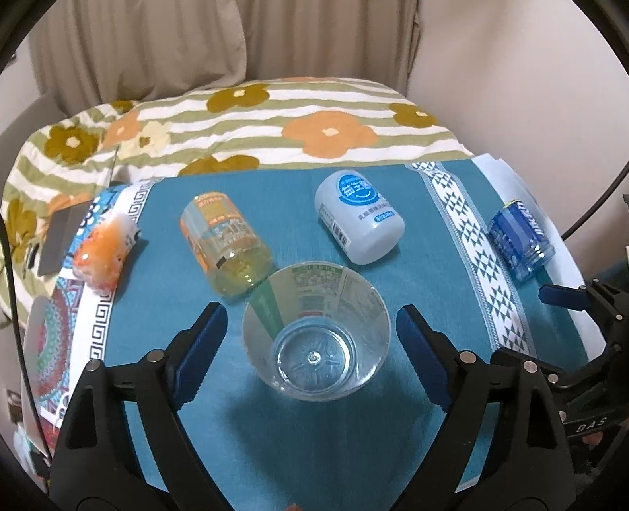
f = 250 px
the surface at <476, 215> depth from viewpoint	282 mm
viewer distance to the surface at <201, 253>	179 mm
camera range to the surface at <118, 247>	192 mm
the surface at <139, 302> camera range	199 mm
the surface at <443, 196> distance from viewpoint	297 mm
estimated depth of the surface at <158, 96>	941 mm
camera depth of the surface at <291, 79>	919 mm
